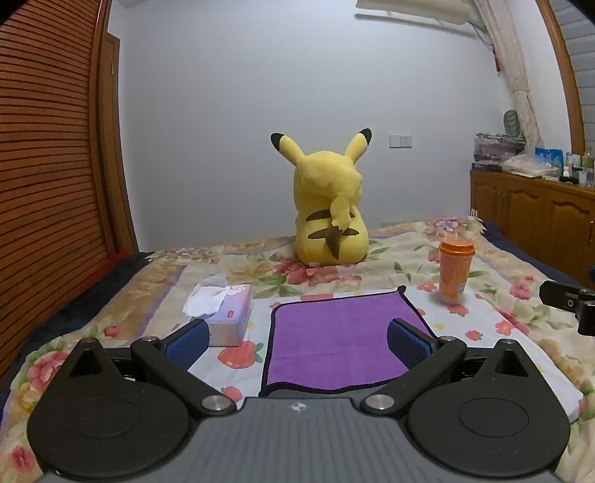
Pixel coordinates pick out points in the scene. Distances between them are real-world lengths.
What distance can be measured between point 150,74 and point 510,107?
9.082ft

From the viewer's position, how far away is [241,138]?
5.535ft

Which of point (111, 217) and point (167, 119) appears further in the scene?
point (167, 119)

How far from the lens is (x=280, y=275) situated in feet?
2.823

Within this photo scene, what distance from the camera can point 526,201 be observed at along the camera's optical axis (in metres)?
1.214

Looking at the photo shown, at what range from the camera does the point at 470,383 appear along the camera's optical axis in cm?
6.2

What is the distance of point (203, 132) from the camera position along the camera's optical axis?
165.6 cm

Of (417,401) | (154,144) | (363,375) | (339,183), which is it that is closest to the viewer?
(417,401)

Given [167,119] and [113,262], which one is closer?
[113,262]

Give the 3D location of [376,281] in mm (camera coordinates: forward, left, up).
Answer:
(739, -207, -65)

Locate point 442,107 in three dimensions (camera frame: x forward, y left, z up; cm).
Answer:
(162.0, -103.7, 110.4)

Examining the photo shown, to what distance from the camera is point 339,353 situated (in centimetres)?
43.8

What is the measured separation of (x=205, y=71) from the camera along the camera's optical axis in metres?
1.506

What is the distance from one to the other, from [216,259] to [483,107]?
2201 mm

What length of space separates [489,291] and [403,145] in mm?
1454

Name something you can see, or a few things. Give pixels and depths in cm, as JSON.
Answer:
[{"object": "purple towel", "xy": [336, 343], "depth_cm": 46.6}, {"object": "bed", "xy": [483, 327], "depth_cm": 44.4}]

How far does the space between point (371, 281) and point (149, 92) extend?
1.966 m

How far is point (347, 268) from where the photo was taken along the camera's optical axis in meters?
0.821
